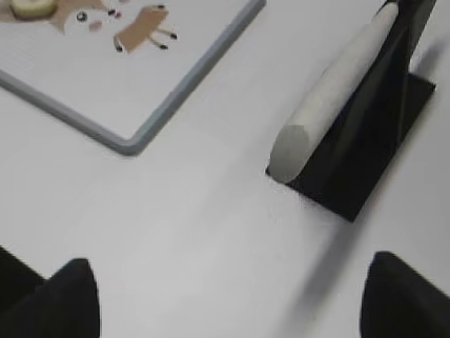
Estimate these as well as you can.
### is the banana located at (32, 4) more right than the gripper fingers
No

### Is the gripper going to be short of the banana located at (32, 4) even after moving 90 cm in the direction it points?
No

